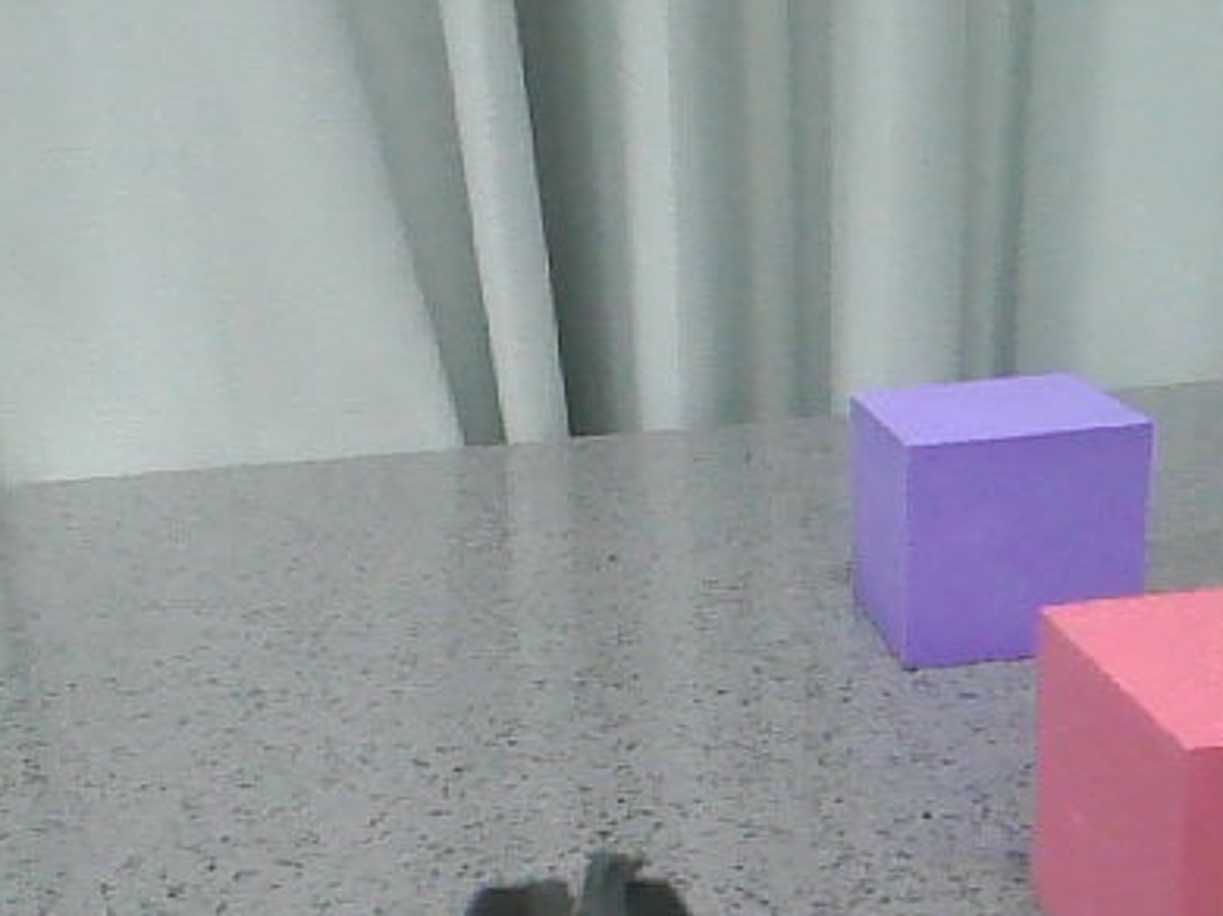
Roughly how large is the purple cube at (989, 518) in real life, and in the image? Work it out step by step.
Real size: about 7.8 cm
Edges: (853, 521), (1144, 516)
Size in pixels = sqrt((1144 - 853)^2 + (521 - 516)^2) = 291 px
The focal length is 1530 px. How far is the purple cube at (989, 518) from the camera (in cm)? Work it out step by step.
Depth = focal length * real size / size in pixels = 1530 * 7.8 / 291 = 41.0 cm
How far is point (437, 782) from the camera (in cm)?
35.8
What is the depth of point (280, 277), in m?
0.615
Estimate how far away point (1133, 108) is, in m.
0.622
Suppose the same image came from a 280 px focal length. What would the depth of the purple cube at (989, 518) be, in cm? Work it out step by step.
Depth = focal length * real size / size in pixels = 280 * 7.8 / 291 = 7.5 cm
